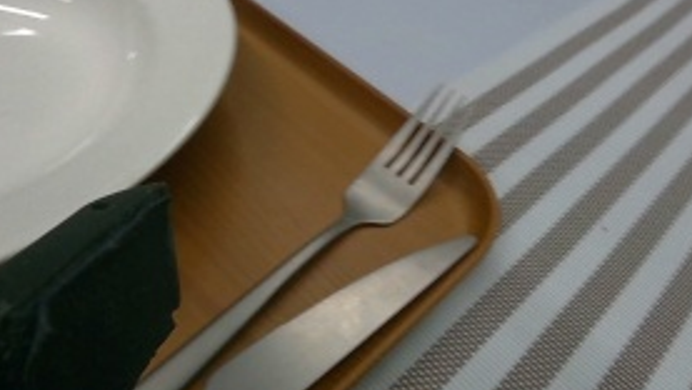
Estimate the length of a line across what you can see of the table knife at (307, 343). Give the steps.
Physical span ≈ 1.8 cm
Edges: (289, 322), (327, 368)
Span in pixels = √((327 − 289)² + (368 − 322)²) = 60 px
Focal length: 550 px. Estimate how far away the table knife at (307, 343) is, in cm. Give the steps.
Depth = focal length × physical span / span in pixels = 550 × 1.8 / 60 = 16.5 cm
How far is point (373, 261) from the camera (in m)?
0.185
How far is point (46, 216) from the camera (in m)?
0.140
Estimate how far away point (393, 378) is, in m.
0.163
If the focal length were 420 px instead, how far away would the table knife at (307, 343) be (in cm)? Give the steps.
Depth = focal length × physical span / span in pixels = 420 × 1.8 / 60 = 12.6 cm
